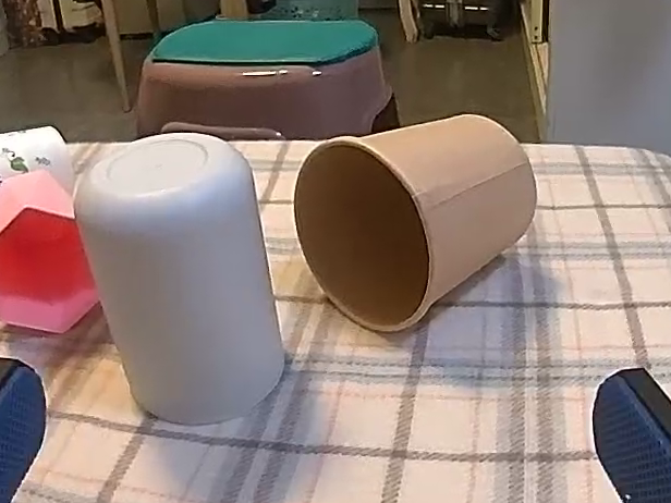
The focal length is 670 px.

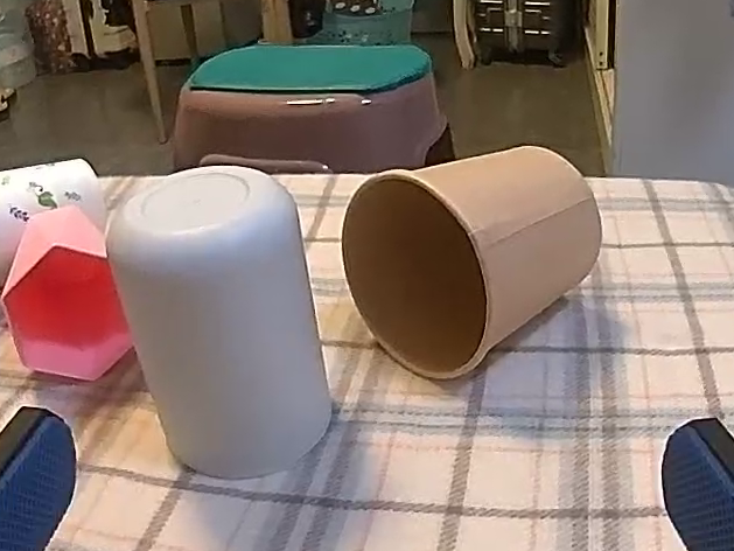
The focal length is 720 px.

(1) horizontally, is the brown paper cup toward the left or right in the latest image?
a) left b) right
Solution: b
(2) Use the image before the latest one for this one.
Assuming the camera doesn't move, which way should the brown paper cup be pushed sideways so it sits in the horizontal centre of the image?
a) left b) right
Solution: a
